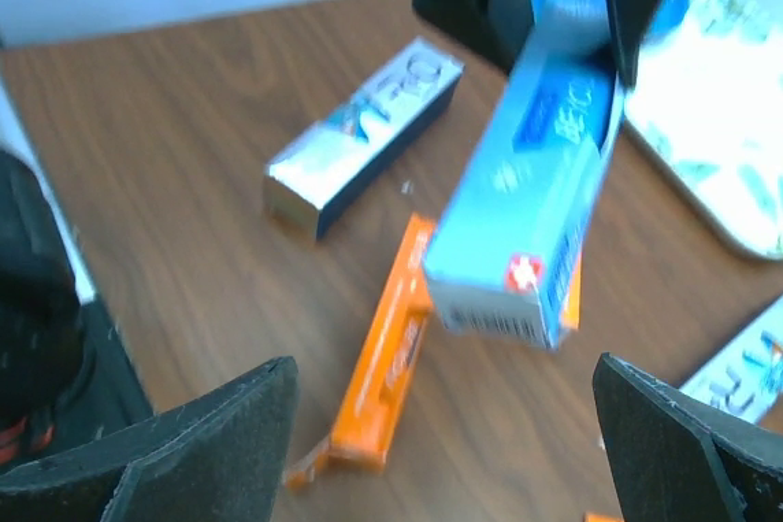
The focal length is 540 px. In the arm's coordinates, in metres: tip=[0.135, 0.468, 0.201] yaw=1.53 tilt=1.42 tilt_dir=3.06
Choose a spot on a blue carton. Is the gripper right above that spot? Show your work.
Blue carton: at (512, 228)
Spot straight below the gripper: (370, 501)
Offset right in the picture ≈ 0.017 m
Offset up in the picture ≈ 0.040 m
Picture right, in the arm's axes = (cos(yaw), sin(yaw)) = (cos(1.53), sin(1.53)) = (0.041, 0.999)
Picture up, in the arm's axes = (-sin(yaw), cos(yaw)) = (-0.999, 0.041)
Move = offset right × picture right + offset up × picture up = 0.017 × (0.041, 0.999) + 0.040 × (-0.999, 0.041) = (-0.039, 0.019) m
New position = tip + move = (0.135, 0.468) + (-0.039, 0.019) = (0.096, 0.487) m
Distance to move = √((-0.039)² + 0.019²) = 0.043 m
Lined up (within 0.02 m)? 0.043 ≥ 0.02, so no
